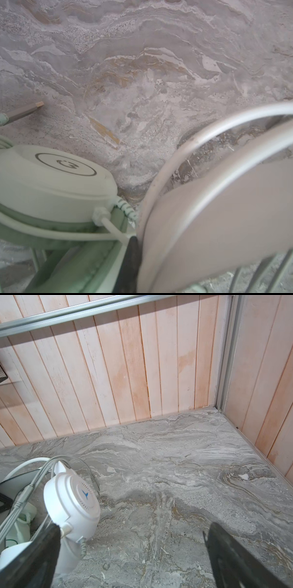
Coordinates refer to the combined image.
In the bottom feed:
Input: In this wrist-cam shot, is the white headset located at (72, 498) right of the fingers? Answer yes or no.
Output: No.
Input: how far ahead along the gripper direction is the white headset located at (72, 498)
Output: 98 mm.
